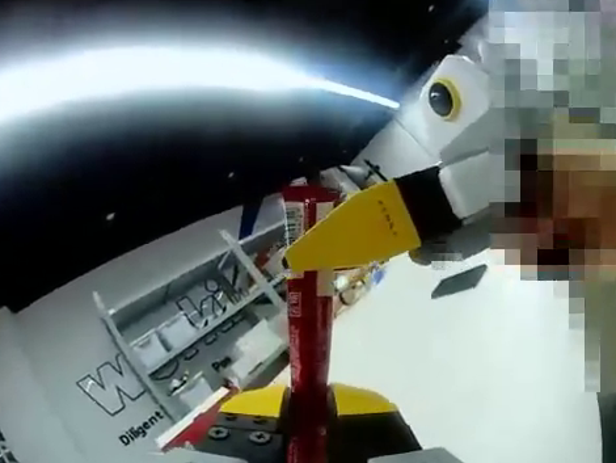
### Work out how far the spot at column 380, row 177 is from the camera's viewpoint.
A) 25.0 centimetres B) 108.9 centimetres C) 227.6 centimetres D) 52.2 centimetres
C)

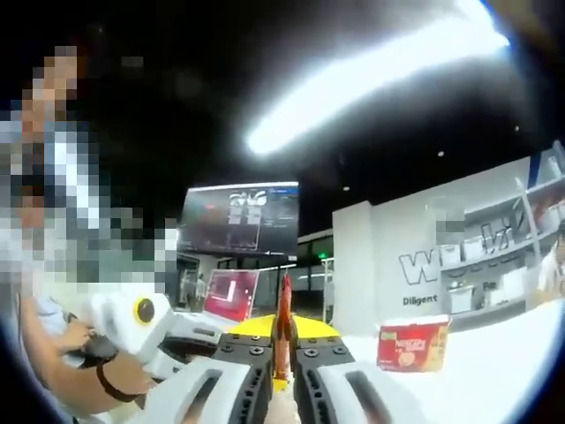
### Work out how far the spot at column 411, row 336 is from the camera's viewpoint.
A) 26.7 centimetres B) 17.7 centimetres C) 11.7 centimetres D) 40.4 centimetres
D)

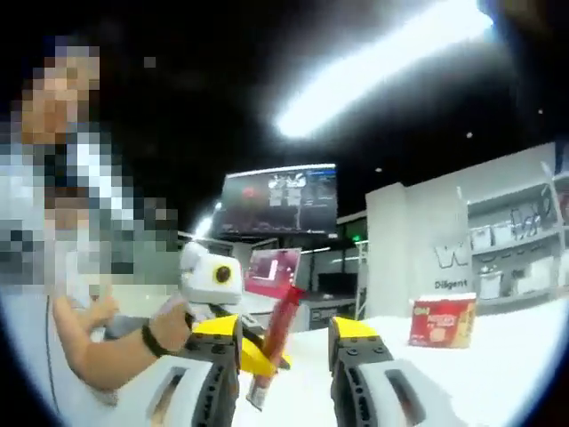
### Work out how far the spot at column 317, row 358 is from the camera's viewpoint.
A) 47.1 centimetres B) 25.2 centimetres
A)

